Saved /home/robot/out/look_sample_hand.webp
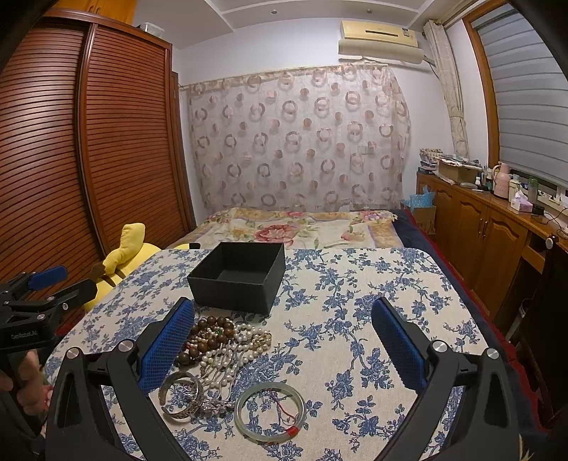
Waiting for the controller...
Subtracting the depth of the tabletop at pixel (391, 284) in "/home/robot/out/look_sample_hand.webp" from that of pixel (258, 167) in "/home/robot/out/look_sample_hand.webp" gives 1.84 metres.
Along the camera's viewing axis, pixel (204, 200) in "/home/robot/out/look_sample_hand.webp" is 2.40 metres out.
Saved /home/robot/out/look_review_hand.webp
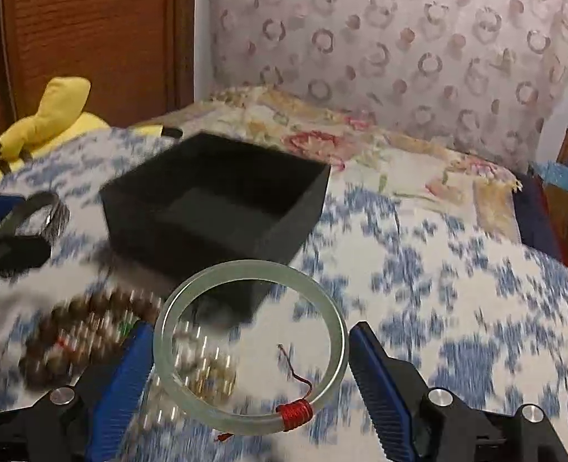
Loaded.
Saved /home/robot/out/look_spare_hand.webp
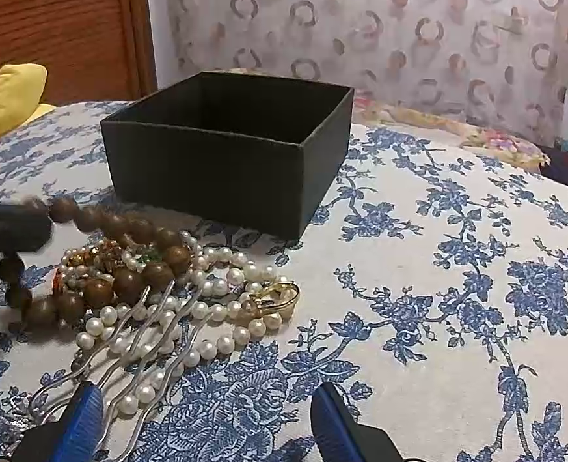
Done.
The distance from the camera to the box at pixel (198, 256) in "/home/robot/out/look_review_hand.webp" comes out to 0.20 metres.
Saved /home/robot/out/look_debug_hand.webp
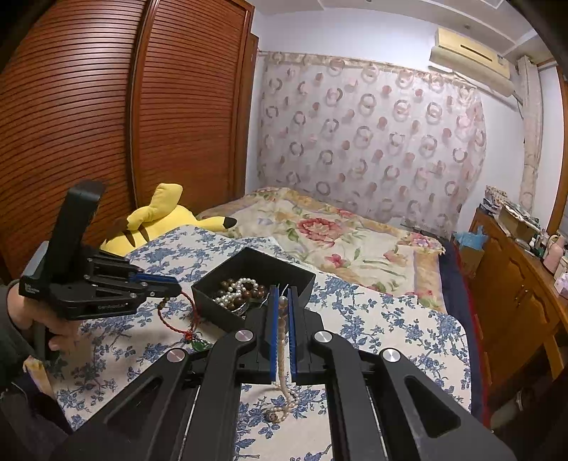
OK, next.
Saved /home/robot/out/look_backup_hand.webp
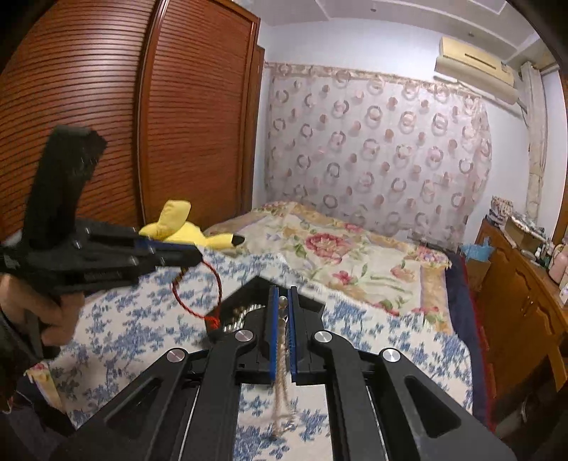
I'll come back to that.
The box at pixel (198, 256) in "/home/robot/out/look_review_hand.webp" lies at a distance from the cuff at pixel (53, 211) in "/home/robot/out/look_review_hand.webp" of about 0.09 metres.
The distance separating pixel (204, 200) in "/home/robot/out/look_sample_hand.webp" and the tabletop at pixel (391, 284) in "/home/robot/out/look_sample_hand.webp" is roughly 2.39 metres.
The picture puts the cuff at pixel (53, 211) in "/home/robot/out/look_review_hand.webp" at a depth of 0.15 metres.
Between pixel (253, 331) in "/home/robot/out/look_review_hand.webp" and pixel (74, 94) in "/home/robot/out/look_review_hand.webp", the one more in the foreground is pixel (253, 331) in "/home/robot/out/look_review_hand.webp".
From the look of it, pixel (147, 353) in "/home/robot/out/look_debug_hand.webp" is 0.22 metres from the camera.
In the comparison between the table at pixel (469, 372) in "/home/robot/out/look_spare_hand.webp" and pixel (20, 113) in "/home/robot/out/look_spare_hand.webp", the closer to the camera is the table at pixel (469, 372) in "/home/robot/out/look_spare_hand.webp".
